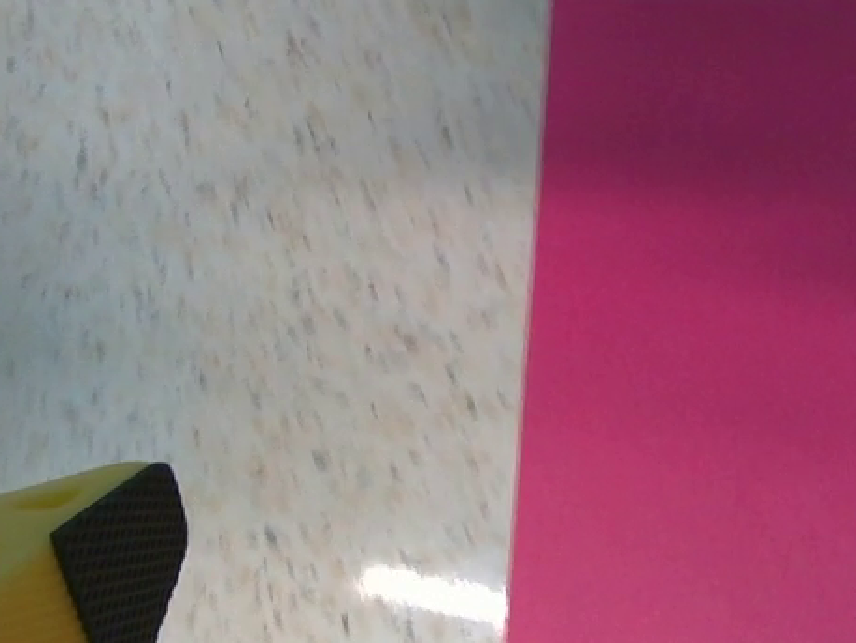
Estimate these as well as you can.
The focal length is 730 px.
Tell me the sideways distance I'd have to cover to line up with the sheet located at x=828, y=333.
6 centimeters to the right
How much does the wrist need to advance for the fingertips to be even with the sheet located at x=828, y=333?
6 centimeters
